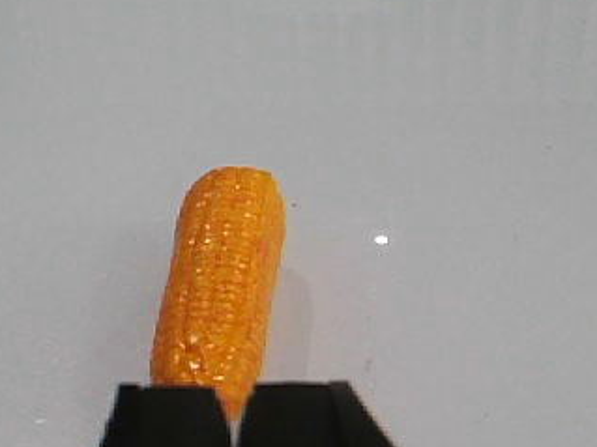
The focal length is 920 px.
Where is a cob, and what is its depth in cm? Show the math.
Location: (221, 272)
Opposite edges: (168, 282), (274, 302)
Apparent span = sqrt((274 - 168)**2 + (302 - 282)**2) = 108 px
Real span ~ 4.0 cm
Depth = focal length * real span / apparent span = 920 * 4.0 / 108 = 34.1 cm
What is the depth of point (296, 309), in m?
0.374
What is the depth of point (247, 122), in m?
0.512
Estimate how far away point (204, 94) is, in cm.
54.4
